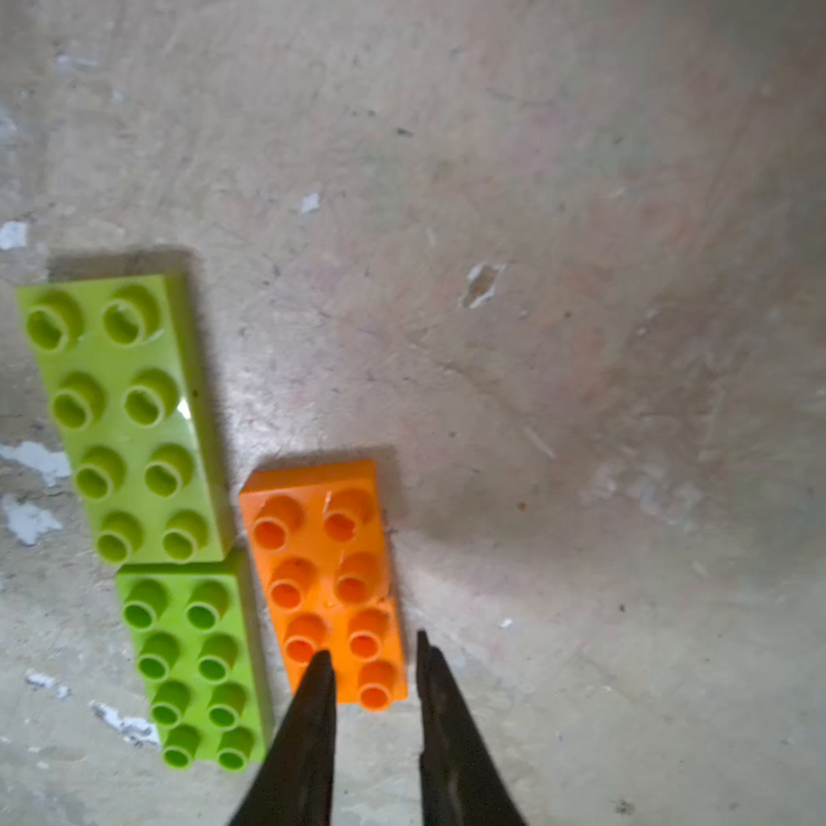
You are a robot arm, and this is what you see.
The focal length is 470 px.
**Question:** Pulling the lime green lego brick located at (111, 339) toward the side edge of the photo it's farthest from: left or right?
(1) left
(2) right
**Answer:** (2)

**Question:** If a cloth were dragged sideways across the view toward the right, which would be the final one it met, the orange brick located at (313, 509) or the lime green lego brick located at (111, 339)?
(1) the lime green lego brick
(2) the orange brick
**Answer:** (2)

